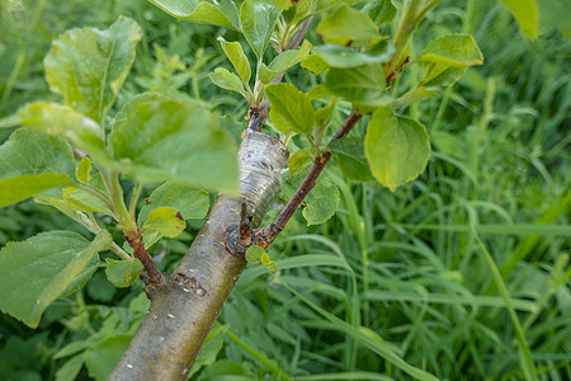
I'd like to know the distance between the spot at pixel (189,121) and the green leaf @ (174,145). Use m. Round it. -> 0.01 m
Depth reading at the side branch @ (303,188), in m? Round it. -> 0.32 m
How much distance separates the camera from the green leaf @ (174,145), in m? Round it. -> 0.24 m
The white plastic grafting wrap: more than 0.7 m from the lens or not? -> No
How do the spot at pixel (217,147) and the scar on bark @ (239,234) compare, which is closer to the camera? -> The spot at pixel (217,147)
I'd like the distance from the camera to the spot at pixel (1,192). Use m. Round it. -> 0.24 m
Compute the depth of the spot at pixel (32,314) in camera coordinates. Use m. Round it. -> 0.28 m
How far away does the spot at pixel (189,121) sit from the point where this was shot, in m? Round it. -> 0.24 m
